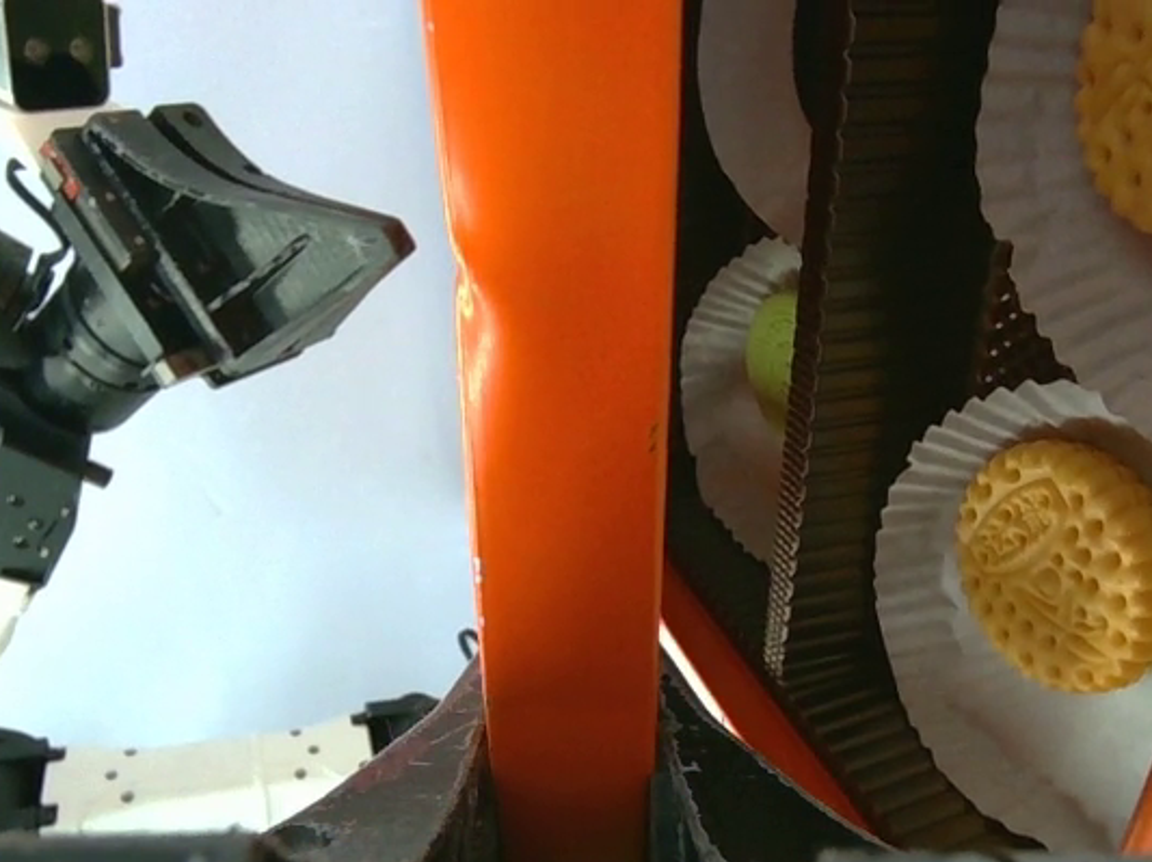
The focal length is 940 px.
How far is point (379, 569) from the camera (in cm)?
92.6
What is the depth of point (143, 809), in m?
0.556
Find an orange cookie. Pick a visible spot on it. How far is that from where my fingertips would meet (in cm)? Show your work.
Where the fingertips would meet: at (582, 653), depth ≈ 14.9 cm
Orange cookie: at (1068, 549), depth ≈ 17.5 cm
Ahead = object depth - fingertip depth = 17.5 - 14.9 = 2.6 cm
Right of the fingertips ≈ 9.1 cm
Down from the fingertips ≈ -1.6 cm
Distance = sqrt(ahead^2 + right^2 + down^2) = sqrt(2.6^2 + 9.1^2 + (-1.6)^2) = 9.6 cm
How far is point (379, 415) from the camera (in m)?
0.846
